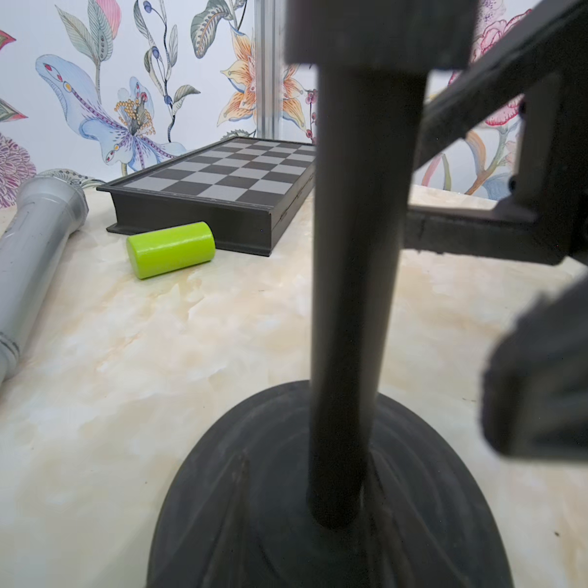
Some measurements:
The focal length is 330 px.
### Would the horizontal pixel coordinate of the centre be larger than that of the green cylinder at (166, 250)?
yes

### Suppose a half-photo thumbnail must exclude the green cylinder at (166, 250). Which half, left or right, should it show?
right

